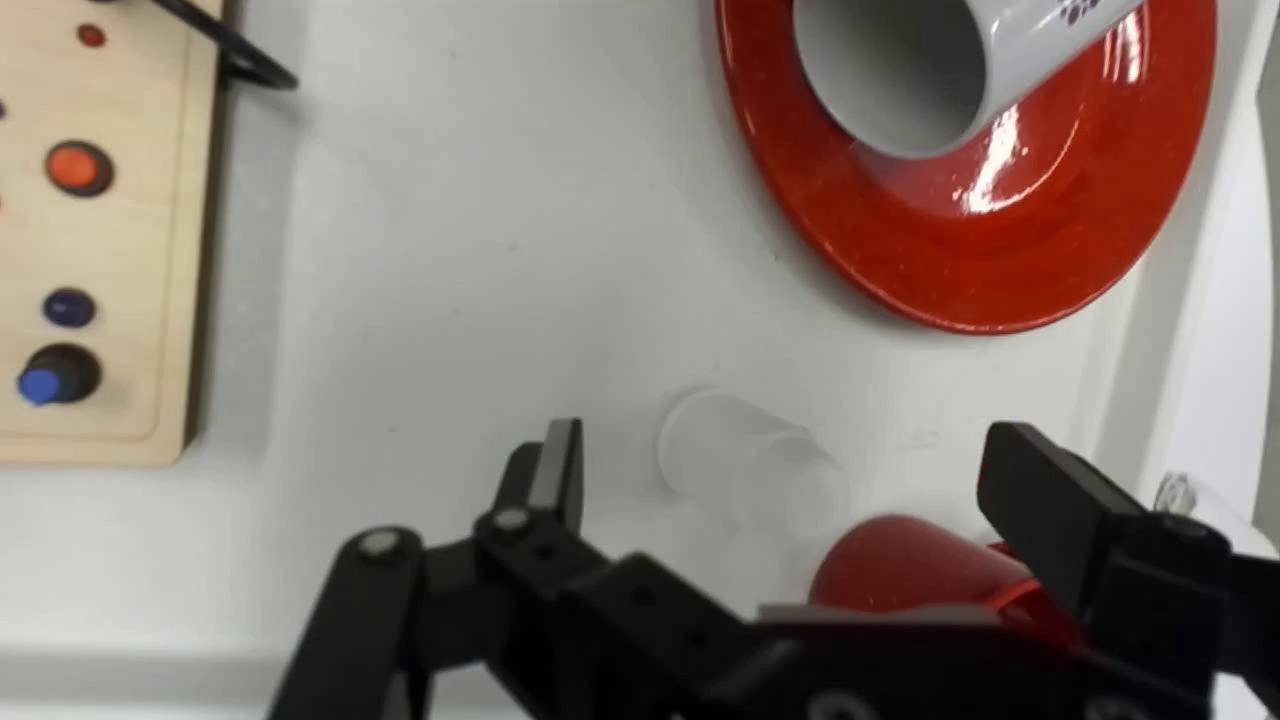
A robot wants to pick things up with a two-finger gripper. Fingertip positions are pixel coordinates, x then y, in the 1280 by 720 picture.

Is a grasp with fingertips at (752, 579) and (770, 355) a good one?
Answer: Yes

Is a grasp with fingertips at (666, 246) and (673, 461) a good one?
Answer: No

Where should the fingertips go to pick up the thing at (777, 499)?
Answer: [[705, 358], [802, 571]]

